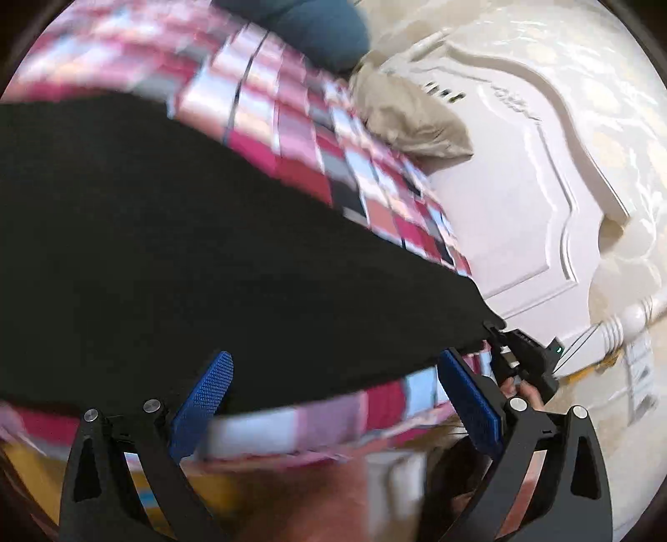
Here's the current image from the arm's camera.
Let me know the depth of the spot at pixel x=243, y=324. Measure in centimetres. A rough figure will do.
16cm.

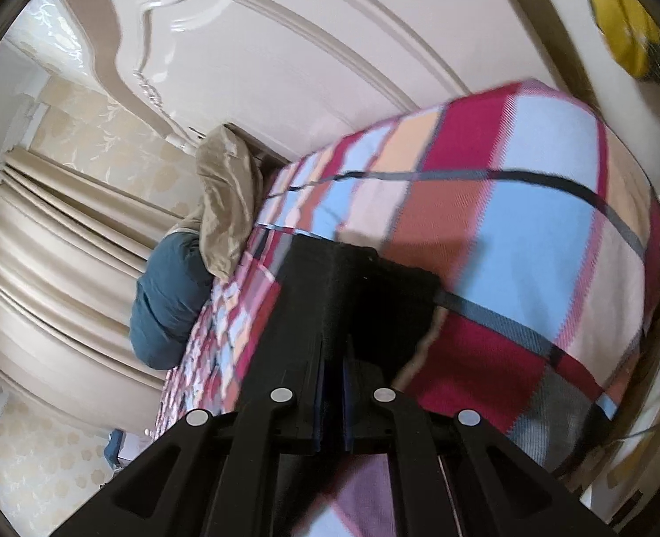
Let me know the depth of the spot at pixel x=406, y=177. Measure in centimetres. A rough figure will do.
18cm.

